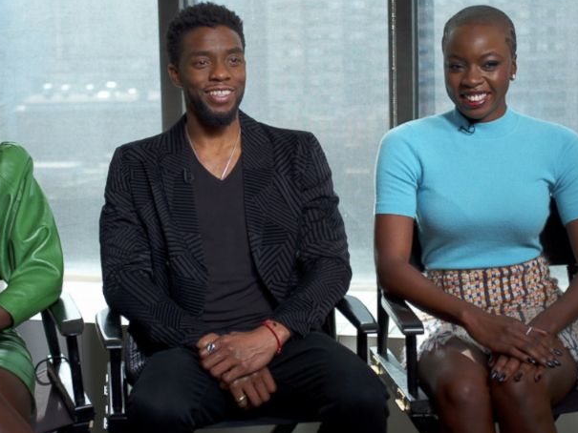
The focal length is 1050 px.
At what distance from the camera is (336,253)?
9.28ft

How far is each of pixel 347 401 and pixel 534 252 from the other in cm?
74

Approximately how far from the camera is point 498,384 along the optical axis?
2.51m

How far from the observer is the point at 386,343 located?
297cm

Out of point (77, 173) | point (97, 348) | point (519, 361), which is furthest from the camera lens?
point (77, 173)

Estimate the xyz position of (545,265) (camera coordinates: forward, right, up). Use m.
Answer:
(2.88, 0.69, -0.13)

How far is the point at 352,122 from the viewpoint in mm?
3908

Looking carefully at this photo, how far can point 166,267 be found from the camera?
2810 mm

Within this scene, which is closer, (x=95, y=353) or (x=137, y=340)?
(x=137, y=340)

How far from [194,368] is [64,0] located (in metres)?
2.06

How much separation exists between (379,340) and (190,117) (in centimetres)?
82

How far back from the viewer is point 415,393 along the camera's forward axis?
101 inches

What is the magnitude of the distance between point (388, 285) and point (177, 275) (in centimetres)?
55

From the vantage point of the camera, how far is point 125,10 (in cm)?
404

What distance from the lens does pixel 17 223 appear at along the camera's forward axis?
2756mm

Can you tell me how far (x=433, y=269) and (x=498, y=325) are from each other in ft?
1.09

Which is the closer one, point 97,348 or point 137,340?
point 137,340

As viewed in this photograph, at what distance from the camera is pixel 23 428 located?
7.59 ft

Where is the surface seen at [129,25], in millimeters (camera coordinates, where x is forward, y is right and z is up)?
(4057, -620, 745)

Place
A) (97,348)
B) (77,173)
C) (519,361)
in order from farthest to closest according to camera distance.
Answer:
(77,173)
(97,348)
(519,361)

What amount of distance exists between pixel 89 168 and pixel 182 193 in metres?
1.50

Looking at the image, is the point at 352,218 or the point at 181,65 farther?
the point at 352,218

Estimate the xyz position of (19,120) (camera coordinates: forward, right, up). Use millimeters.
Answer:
(4203, -1091, 389)
